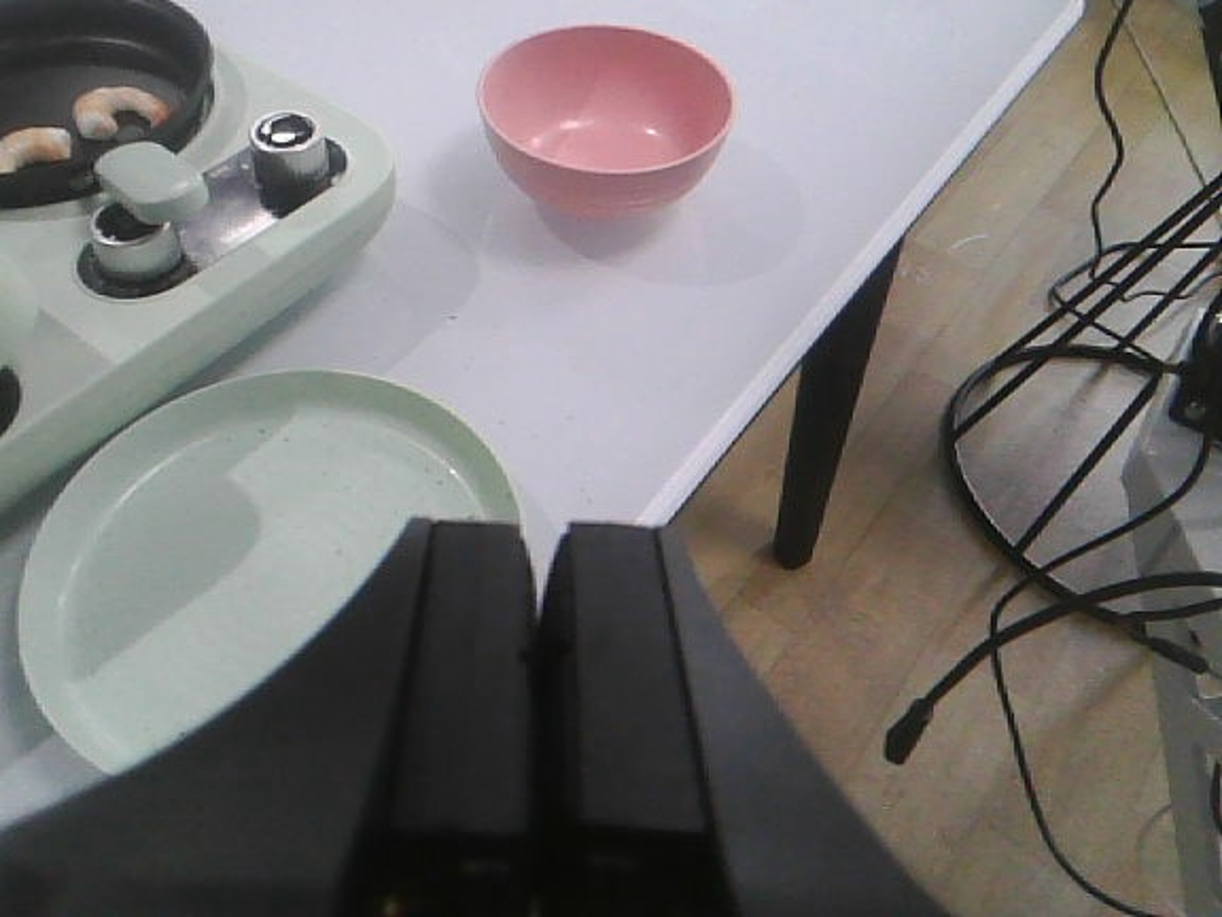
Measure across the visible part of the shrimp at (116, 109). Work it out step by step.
Actual size ≈ 4.2 cm
Edges: (74, 120), (157, 99)
Size in pixels = √((157 - 74)² + (120 - 99)²) = 86 px
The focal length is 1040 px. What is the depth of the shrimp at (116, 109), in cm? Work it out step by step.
Distance from the camera = focal length · actual size / size in pixels = 1040 · 4.2 / 86 = 50.8 cm
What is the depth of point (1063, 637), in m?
1.266
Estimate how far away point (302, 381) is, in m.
0.453
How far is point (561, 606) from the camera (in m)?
0.100
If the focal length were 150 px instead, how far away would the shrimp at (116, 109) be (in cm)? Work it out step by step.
Distance from the camera = focal length · actual size / size in pixels = 150 · 4.2 / 86 = 7.3 cm
